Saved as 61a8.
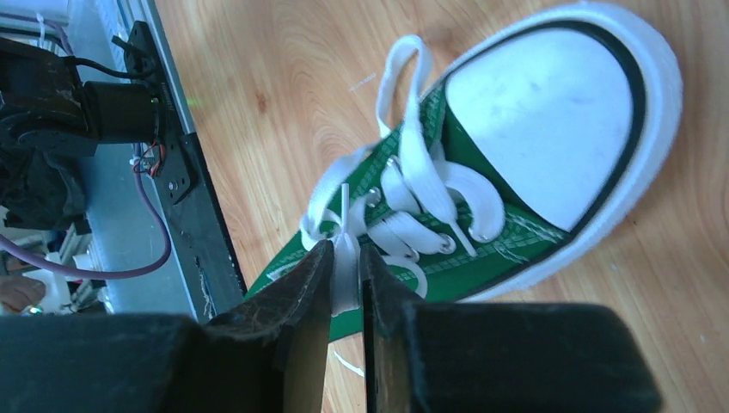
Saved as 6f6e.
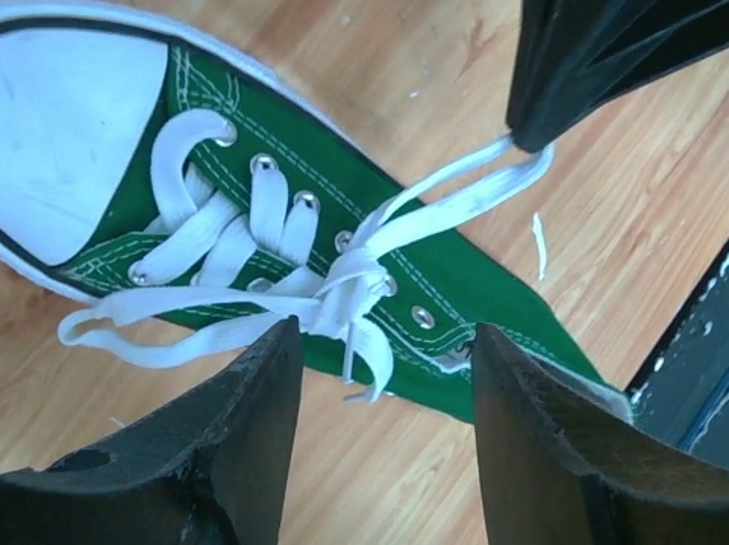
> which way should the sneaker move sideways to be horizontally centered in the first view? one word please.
Left
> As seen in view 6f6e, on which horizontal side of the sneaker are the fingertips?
Right
